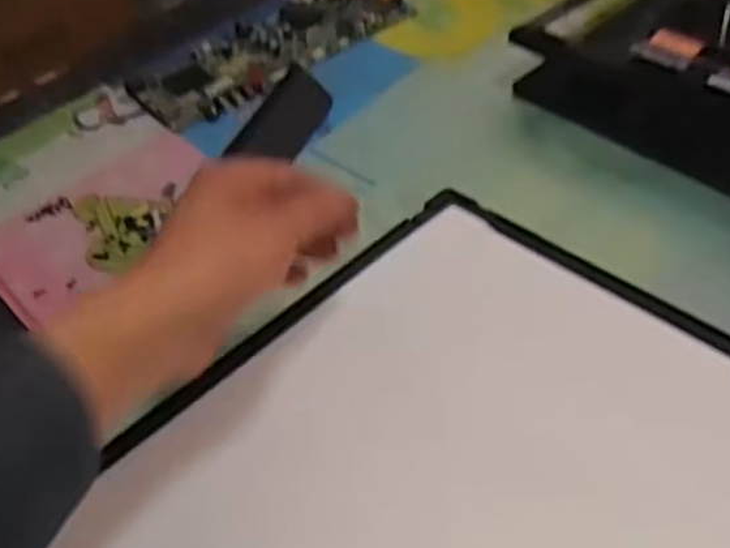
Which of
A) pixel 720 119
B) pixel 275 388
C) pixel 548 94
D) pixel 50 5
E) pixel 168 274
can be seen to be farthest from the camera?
pixel 50 5

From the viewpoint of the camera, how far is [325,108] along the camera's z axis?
0.77m

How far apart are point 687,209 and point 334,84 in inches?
12.78

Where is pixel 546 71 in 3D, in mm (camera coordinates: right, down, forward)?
(150, -169, 723)

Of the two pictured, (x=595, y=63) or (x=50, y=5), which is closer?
(x=595, y=63)

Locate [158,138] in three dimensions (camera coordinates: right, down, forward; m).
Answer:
(-0.185, -0.121, 0.749)

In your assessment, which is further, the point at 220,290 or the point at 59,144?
the point at 59,144

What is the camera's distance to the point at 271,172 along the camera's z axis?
42.6 cm

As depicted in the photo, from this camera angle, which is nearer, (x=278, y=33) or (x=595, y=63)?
(x=595, y=63)

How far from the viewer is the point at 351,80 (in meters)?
0.79

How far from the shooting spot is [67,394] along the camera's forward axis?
1.062ft

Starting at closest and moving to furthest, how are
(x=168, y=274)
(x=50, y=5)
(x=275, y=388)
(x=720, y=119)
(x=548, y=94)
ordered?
(x=168, y=274) < (x=275, y=388) < (x=720, y=119) < (x=548, y=94) < (x=50, y=5)

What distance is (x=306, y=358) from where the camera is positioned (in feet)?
1.75

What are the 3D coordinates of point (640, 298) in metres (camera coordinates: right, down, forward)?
(0.161, 0.014, 0.519)

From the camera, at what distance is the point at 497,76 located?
77.2 cm

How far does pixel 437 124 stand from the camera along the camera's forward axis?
0.74 m

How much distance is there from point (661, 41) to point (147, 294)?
498 mm

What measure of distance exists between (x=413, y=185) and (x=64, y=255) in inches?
11.19

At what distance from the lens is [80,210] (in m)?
0.69

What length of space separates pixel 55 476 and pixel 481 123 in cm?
51.2

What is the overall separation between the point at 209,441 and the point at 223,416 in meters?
0.02

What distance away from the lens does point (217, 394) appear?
512 millimetres

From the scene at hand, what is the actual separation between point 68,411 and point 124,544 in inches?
6.72
